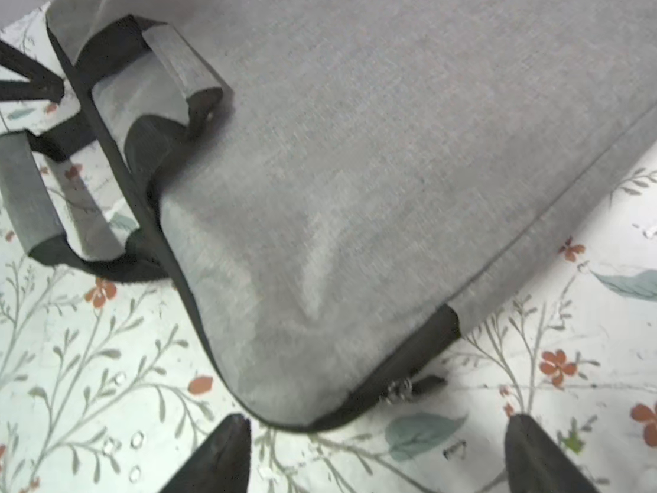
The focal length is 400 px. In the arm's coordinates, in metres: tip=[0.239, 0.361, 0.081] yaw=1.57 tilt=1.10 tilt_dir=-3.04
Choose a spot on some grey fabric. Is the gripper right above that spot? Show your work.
Grey fabric: at (455, 59)
Going straight down, the gripper lands at: (414, 472)
Offset right in the image ≈ 0.034 m
Offset up in the image ≈ 0.160 m
Image right, in the arm's axes = (cos(yaw), sin(yaw)) = (cos(1.57), sin(1.57)) = (0.001, 1.000)
Image up, in the arm's axes = (-sin(yaw), cos(yaw)) = (-1.000, 0.001)
Move = offset right · image right + offset up · image up = 0.034 · (0.001, 1.000) + 0.160 · (-1.000, 0.001) = (-0.160, 0.034) m
Goal = tip + move = (0.239, 0.361) + (-0.160, 0.034) = (0.079, 0.395) m
Distance to move = √((-0.160)² + 0.034²) = 0.164 m
Lined up (within 0.02 m)? 0.164 ≥ 0.02, so no
